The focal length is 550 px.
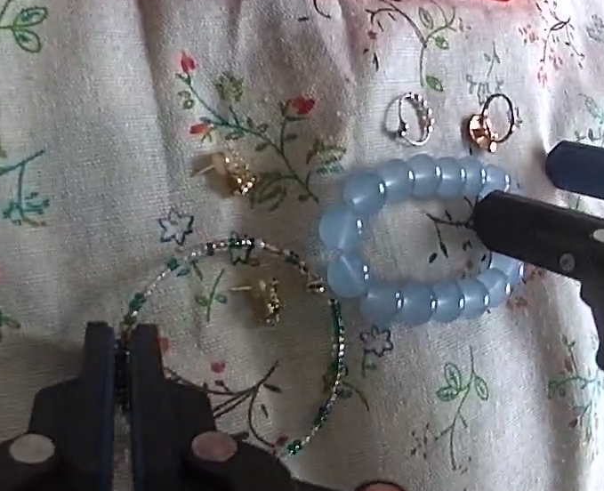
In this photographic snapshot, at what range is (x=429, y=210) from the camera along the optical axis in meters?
0.16

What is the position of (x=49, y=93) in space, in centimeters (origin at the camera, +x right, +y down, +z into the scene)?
(-6.0, -3.7, 11.9)

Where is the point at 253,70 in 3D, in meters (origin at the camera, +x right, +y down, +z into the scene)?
(-0.012, -0.048, 0.146)

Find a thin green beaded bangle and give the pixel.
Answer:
(320, 356)

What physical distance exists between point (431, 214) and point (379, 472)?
0.07 m

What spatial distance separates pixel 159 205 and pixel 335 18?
7.7 centimetres

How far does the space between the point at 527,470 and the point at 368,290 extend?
0.09 m

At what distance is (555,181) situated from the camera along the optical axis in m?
0.19

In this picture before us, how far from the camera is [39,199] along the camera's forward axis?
0.12 metres

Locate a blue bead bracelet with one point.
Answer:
(419,250)

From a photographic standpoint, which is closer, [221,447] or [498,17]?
[221,447]

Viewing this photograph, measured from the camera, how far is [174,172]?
13.4 cm

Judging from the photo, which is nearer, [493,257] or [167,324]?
[167,324]

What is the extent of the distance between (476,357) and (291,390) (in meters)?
0.06

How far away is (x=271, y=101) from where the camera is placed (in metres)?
0.15

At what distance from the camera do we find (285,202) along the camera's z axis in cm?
14.5

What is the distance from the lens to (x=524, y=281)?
0.578 feet

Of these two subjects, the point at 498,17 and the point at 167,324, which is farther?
the point at 498,17

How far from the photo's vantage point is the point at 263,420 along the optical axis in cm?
13.5
